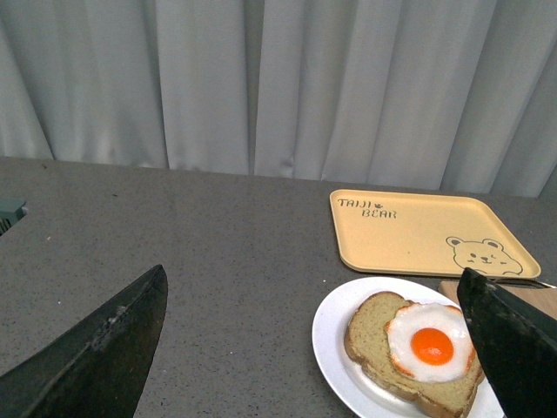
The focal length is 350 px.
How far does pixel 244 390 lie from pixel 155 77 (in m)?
0.576

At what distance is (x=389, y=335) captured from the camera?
13.86 inches

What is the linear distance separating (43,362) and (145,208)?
597 mm

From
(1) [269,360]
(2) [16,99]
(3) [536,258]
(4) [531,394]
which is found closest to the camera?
(4) [531,394]

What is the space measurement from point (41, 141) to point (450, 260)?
33.05 inches

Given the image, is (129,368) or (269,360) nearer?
(129,368)

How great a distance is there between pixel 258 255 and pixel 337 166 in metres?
0.293

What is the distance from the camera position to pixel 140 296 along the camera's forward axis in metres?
0.081

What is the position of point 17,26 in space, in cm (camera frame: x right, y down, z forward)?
(-46.9, -33.8, 62.2)

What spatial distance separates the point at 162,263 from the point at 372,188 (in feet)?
1.467

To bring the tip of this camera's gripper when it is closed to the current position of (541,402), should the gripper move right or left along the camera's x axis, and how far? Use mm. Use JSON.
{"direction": "right", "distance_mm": 44}

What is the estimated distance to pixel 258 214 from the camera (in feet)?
2.067

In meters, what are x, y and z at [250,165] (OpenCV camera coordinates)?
(-0.060, -0.106, 0.753)

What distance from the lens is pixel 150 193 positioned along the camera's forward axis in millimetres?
669

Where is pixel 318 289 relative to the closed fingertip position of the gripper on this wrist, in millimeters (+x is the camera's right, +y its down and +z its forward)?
(45, 86, 380)

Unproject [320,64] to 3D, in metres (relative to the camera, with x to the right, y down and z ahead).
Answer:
(0.076, -0.266, 0.618)

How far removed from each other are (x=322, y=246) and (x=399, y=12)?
0.403 meters

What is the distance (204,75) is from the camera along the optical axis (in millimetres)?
638

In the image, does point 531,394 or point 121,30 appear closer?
point 531,394

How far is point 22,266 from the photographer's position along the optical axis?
48.6cm

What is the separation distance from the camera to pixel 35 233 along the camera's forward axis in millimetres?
549

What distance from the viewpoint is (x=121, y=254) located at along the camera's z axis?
51.8 centimetres

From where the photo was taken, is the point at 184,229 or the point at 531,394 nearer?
the point at 531,394

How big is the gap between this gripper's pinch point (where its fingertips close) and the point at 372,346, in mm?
288

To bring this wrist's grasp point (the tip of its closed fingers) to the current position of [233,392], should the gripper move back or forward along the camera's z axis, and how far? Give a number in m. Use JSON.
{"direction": "forward", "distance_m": 0.248}

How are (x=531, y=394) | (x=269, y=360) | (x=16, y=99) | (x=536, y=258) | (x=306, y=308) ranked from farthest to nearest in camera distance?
(x=16, y=99)
(x=536, y=258)
(x=306, y=308)
(x=269, y=360)
(x=531, y=394)

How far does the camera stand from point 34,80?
0.678m
